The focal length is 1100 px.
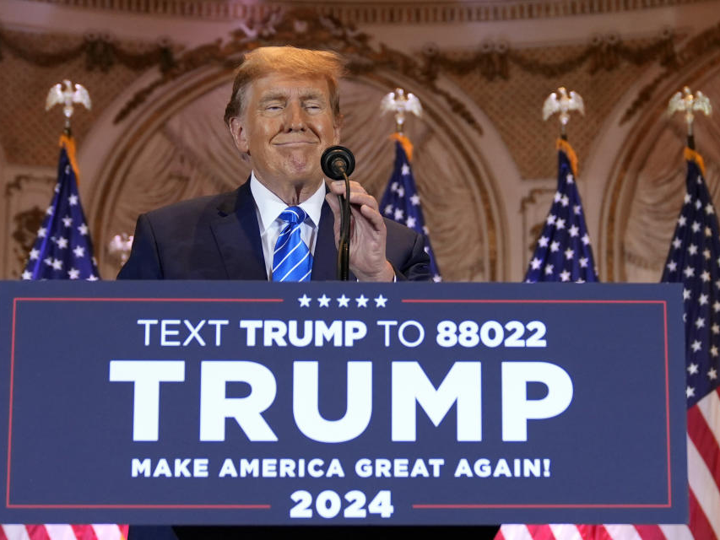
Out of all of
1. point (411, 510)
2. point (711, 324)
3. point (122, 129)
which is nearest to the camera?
point (411, 510)

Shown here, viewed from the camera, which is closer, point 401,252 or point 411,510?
point 411,510

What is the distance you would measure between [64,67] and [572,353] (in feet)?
24.7

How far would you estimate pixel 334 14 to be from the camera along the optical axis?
880 cm

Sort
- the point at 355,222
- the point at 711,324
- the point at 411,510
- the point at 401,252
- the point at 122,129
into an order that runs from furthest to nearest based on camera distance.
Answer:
the point at 122,129 → the point at 711,324 → the point at 401,252 → the point at 355,222 → the point at 411,510

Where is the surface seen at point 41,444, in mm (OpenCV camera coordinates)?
(-459, 251, 1580)

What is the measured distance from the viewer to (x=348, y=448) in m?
1.60

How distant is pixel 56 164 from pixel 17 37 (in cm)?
103

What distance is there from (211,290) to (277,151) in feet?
2.45

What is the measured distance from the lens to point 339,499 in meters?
1.57

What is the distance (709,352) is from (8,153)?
17.4 feet

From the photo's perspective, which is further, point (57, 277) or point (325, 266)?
point (57, 277)

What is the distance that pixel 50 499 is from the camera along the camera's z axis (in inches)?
61.4

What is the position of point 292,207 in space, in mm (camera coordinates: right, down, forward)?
(-137, -126, 2229)

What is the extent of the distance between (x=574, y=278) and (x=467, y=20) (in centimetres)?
306

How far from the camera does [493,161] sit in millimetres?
8702

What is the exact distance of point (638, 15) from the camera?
335 inches

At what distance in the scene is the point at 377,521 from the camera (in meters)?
1.57

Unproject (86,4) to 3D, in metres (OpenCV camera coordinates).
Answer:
(-2.13, -2.07, 8.55)

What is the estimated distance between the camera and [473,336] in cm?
164

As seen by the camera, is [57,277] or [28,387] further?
[57,277]

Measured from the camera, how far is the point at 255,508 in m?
1.57

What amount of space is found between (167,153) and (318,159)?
6558 millimetres
